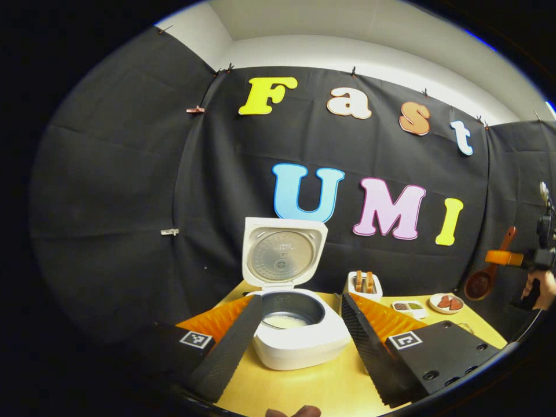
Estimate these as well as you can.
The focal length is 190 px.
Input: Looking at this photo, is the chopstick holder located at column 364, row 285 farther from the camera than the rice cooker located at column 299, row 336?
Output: yes
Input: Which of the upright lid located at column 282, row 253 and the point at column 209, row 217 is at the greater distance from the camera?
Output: Of the two, the upright lid located at column 282, row 253 and the point at column 209, row 217, the farther is the point at column 209, row 217.
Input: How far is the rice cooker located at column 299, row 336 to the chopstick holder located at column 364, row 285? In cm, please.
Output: In the real scene, the rice cooker located at column 299, row 336 and the chopstick holder located at column 364, row 285 are separated by 34.8 cm, point to point.
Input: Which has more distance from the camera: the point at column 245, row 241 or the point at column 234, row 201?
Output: Given the point at column 234, row 201 and the point at column 245, row 241, the farther one from the lens is the point at column 234, row 201.
